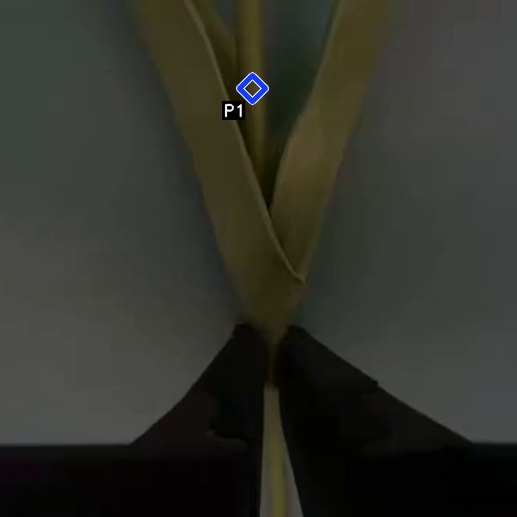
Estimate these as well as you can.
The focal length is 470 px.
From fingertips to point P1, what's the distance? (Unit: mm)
57
